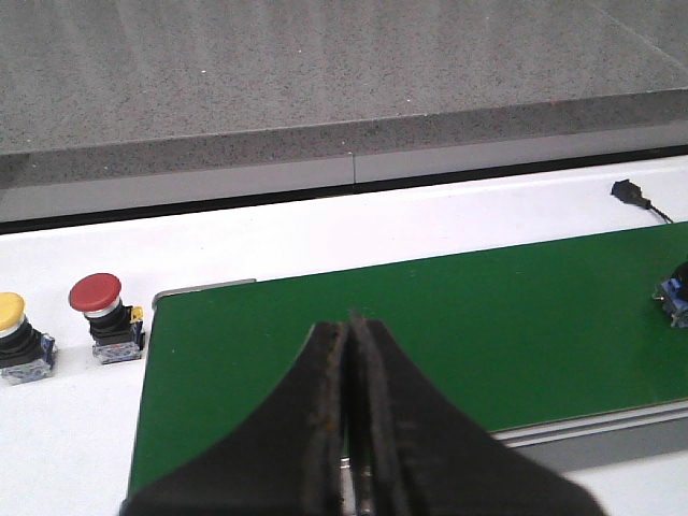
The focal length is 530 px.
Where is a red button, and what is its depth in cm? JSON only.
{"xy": [99, 301], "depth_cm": 39.9}
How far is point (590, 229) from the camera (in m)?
0.538
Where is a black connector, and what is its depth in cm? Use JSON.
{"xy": [628, 194], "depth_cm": 56.3}
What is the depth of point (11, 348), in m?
0.408
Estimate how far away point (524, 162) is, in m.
0.620
